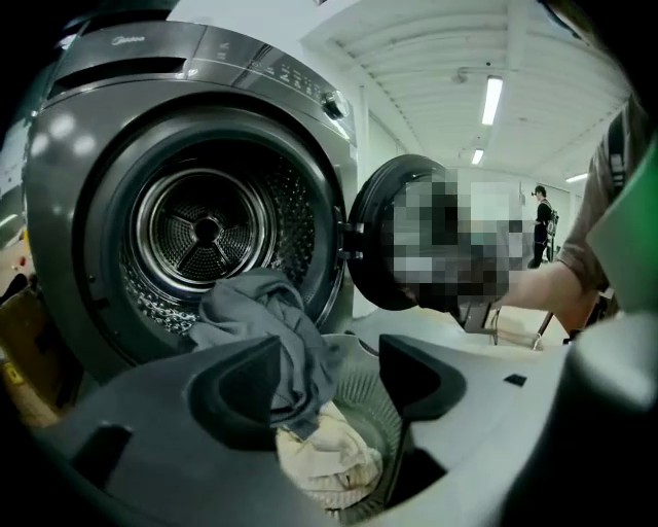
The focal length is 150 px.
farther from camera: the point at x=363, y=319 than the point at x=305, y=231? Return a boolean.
true
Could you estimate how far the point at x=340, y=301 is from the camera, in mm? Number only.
427
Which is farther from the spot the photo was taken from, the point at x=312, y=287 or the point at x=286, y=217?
point at x=286, y=217
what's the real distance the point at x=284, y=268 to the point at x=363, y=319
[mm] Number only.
474
